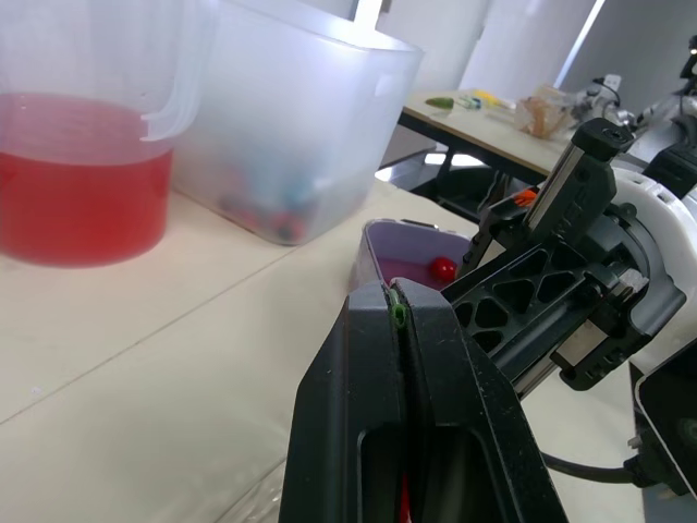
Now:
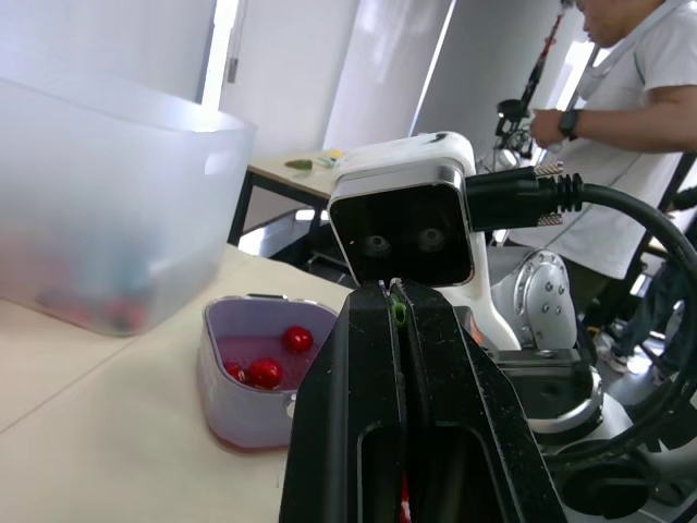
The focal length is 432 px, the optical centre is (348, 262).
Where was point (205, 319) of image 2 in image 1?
[365, 236]
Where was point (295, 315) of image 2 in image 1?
[443, 246]
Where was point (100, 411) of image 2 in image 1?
[269, 304]
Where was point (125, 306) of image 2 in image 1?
[290, 217]
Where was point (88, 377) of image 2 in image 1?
[258, 275]
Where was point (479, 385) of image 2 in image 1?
on the gripper
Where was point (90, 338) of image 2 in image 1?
[258, 242]
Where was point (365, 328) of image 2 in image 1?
on the gripper
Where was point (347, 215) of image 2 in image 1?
moved
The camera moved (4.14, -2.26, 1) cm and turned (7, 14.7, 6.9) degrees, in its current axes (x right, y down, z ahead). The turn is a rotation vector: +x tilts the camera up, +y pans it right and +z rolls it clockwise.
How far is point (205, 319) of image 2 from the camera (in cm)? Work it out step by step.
Match in image 1: (365, 236)
Lens distortion: small
Without the rotation = (365, 236) rotated by (-7, -14.7, -6.9) degrees = (253, 294)
Disparity in x = 253 - 205 = 48 px
Pixels from centre = 253 - 348 = -95 px
Depth = (focal length * move right - pixels from centre * move ahead) / disparity = (432 * 4.14 - (-95) * 1) / 48 = (1788.48 - (-95)) / 48 = 1883.48 / 48 = 39.2 cm
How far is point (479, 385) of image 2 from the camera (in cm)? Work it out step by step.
Match in image 1: it moves with the camera, so can't triangulate
Estimated depth ~ 6.2 cm
